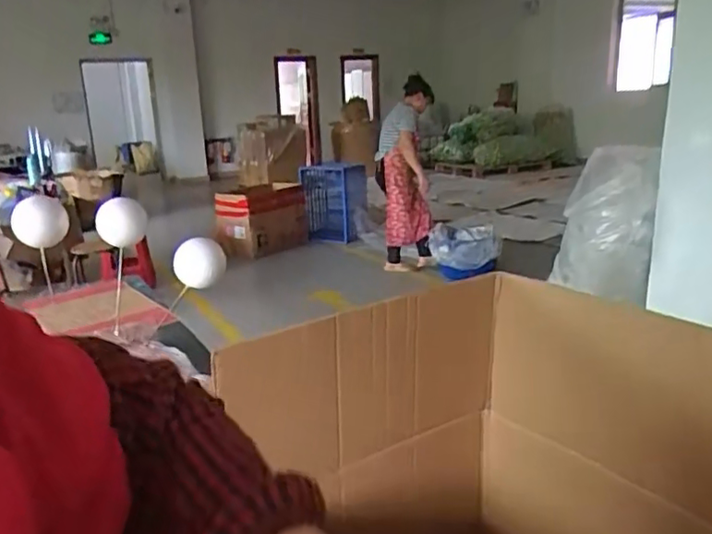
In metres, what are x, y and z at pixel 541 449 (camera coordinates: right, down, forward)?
(0.363, 0.359, 1.188)

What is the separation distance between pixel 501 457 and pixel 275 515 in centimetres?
108.8

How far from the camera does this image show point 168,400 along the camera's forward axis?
1.062 ft

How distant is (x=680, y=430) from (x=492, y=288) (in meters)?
0.381

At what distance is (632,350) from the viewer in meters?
1.018

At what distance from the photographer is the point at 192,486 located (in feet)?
0.965

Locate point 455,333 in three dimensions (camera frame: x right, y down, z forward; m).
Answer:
(0.200, 0.135, 1.206)

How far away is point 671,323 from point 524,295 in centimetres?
24.3

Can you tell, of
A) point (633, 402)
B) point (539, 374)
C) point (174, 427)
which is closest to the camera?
point (174, 427)

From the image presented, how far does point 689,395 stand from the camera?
3.218ft

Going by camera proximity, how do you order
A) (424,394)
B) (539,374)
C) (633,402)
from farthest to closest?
(424,394) > (539,374) > (633,402)

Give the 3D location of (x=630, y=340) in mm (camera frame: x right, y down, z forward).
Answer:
(455, 122, 1014)

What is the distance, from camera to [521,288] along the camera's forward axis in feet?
3.683

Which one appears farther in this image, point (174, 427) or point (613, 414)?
point (613, 414)

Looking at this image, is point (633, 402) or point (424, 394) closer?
point (633, 402)

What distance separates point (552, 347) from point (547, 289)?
0.110 metres

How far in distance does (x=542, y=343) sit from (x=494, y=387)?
0.156 meters

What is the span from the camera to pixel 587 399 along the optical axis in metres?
1.108

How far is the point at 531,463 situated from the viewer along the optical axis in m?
1.207

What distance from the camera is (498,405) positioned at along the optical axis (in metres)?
1.233

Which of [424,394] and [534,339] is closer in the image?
[534,339]

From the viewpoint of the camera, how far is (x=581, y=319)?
1058 mm

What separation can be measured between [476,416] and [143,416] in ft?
3.425
